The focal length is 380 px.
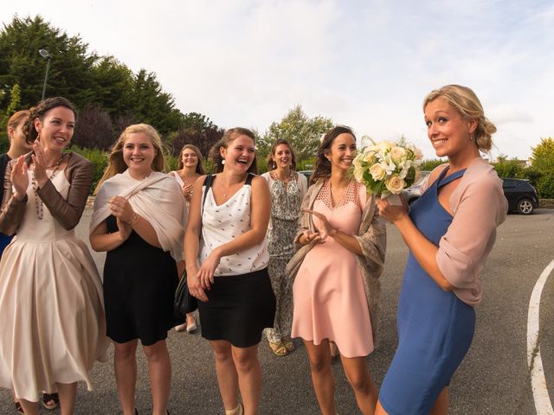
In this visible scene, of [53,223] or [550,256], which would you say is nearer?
[53,223]

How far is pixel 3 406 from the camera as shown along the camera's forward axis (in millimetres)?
3074

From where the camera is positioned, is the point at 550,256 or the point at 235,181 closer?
the point at 235,181

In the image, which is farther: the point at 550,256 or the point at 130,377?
the point at 550,256

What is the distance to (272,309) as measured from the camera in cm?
273

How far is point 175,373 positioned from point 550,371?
354cm

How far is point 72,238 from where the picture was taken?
274 centimetres

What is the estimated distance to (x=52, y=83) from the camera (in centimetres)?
3653

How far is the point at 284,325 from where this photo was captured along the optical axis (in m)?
4.21

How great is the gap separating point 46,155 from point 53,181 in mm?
205

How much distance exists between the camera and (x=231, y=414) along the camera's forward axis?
9.02ft

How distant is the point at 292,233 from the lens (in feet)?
13.9

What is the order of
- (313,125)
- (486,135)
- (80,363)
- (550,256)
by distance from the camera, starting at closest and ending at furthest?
(486,135) < (80,363) < (550,256) < (313,125)

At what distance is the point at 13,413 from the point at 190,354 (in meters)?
1.56

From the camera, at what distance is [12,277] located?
2.52m

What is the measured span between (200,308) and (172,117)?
158 ft

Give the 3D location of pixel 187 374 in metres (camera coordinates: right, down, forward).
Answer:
(-0.85, 1.59, 3.60)

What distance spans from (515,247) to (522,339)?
603cm

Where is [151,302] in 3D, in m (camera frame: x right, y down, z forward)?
(-0.87, 0.65, 2.62)

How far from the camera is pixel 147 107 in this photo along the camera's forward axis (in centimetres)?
4503

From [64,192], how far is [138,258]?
2.24ft

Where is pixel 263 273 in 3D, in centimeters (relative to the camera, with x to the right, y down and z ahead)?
(-10, 47, 271)

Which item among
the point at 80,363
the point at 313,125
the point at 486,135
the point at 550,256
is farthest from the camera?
the point at 313,125
